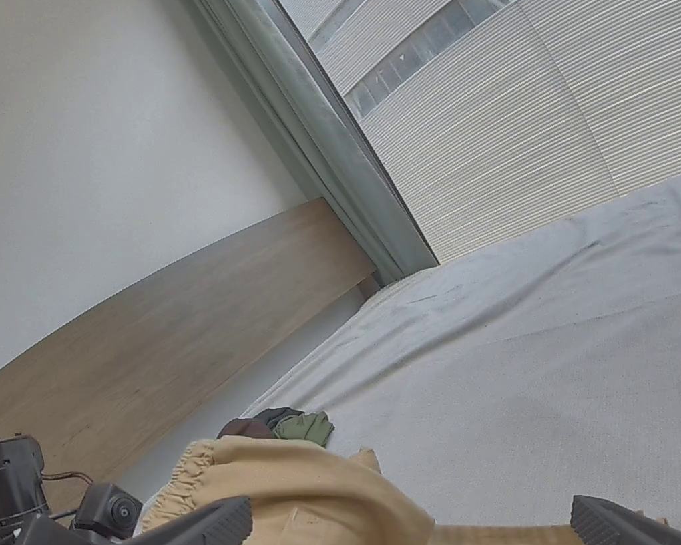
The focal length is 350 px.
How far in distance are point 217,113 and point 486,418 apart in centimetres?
150.6

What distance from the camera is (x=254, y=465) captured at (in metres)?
0.159

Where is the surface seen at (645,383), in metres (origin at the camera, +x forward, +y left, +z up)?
(0.214, -0.259, -0.088)

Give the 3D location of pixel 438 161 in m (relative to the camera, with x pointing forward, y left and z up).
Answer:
(1.242, -0.352, 0.420)

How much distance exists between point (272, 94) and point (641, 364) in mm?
1486

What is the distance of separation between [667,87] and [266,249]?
1.366 metres

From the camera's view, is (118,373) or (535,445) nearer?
(535,445)

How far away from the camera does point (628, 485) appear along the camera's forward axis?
0.150 meters

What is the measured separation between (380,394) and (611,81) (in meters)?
1.078

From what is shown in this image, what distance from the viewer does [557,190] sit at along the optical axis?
39.13 inches

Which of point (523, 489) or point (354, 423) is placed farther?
point (354, 423)

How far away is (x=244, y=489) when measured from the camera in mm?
148

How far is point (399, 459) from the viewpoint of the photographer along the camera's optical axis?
350 mm

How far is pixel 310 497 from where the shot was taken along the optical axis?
0.480 ft

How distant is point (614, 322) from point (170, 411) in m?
1.002

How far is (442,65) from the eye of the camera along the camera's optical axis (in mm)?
1100

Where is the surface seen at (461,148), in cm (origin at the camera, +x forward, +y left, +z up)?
(116.7, -41.4, 45.1)

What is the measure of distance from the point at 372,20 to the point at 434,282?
1.032 meters

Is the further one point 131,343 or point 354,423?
point 131,343

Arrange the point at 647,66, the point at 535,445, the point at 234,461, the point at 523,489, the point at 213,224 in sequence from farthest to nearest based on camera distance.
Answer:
the point at 213,224 > the point at 647,66 > the point at 535,445 > the point at 523,489 > the point at 234,461

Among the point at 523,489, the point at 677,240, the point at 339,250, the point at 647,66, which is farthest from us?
the point at 339,250

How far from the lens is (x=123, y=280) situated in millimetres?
977

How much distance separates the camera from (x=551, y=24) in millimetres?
824
